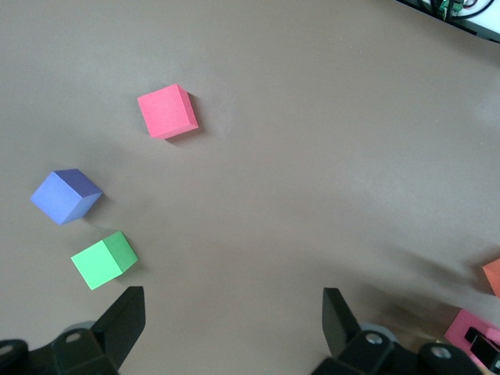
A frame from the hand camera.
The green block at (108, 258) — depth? 0.461 metres
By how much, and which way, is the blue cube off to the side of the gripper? left 0.269 metres
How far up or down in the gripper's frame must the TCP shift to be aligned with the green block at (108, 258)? down 0.067 metres
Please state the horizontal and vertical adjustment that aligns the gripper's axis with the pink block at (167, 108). left 0.111 metres, up 0.155 metres
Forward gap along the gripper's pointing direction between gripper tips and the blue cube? 0.290 metres
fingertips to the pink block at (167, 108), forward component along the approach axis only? 0.281 metres
